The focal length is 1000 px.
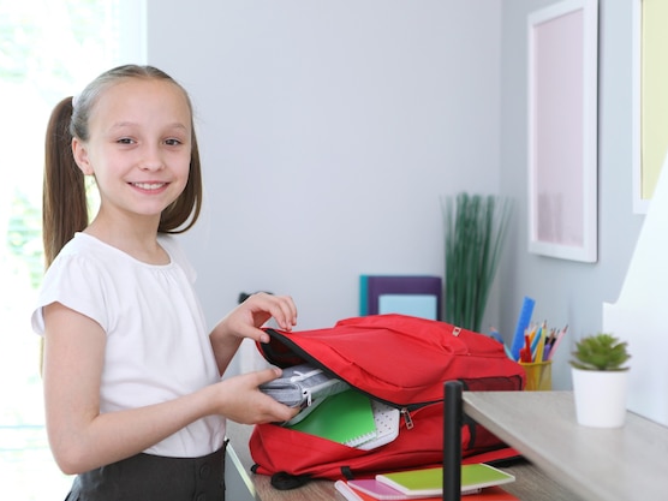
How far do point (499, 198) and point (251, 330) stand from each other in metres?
1.02

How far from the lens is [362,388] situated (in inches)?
51.5

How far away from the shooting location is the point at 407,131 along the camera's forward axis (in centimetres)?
224

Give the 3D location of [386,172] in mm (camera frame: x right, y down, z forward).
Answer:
(116, -174, 2232)

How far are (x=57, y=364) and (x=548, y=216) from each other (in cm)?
113

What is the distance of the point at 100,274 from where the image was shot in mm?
1245

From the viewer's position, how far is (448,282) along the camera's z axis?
220 centimetres

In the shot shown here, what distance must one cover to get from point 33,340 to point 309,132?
30.2 inches

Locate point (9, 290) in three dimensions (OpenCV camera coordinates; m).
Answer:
(-0.72, 0.09, 2.22)

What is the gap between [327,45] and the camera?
220 centimetres

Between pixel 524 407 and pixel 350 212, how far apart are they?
1.23 metres

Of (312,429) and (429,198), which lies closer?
(312,429)

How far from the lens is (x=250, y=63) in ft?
7.07

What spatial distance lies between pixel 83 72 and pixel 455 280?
946mm

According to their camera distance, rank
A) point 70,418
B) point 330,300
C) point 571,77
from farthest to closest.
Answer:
point 330,300 > point 571,77 > point 70,418

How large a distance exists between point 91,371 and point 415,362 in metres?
0.43

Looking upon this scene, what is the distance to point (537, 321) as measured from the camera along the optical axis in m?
2.05

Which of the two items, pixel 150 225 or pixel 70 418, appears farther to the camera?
pixel 150 225

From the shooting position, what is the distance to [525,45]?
83.2 inches

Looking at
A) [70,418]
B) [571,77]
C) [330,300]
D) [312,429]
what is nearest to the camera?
[70,418]

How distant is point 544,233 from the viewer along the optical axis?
2.01m

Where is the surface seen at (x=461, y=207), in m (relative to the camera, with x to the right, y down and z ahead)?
(0.28, -0.10, 2.22)

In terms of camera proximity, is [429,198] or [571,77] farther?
[429,198]
